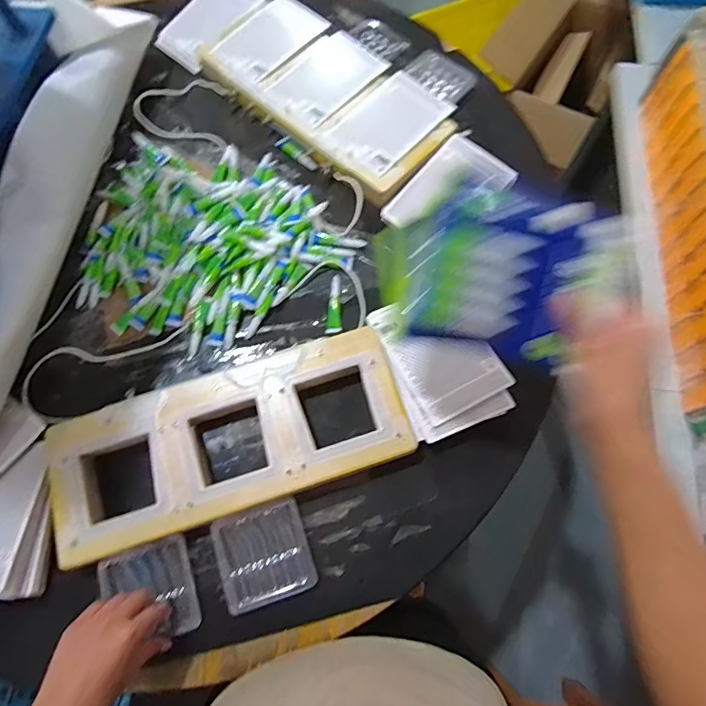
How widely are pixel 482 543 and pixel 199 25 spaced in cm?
133.1

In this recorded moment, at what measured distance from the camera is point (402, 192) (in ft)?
2.227

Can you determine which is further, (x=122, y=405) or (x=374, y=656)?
(x=122, y=405)

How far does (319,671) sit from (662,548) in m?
0.331

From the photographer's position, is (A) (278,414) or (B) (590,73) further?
(B) (590,73)

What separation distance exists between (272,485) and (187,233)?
37.1 cm

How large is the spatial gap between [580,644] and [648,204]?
1099 mm

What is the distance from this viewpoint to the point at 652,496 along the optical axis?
32.1cm

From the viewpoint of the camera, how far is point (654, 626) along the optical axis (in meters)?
0.311

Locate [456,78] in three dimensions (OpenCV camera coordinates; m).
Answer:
(0.170, -0.452, 0.755)

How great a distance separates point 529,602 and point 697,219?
40.37 inches

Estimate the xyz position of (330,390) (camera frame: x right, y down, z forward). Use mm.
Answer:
(-29, 50, 612)

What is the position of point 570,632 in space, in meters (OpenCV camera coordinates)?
(0.573, 0.737, 1.210)

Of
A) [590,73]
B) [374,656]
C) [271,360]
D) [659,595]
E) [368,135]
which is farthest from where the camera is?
[590,73]

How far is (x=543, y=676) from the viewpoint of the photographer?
121.6 centimetres

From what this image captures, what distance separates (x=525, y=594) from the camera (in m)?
1.202

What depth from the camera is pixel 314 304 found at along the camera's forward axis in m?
0.651

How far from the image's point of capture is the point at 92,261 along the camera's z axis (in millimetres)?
664

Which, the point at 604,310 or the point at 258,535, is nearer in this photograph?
the point at 604,310

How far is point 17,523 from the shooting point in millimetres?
529

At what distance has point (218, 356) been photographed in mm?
627

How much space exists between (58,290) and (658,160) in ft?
2.886

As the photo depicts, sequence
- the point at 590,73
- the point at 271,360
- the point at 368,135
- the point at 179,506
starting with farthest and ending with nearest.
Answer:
1. the point at 590,73
2. the point at 368,135
3. the point at 271,360
4. the point at 179,506
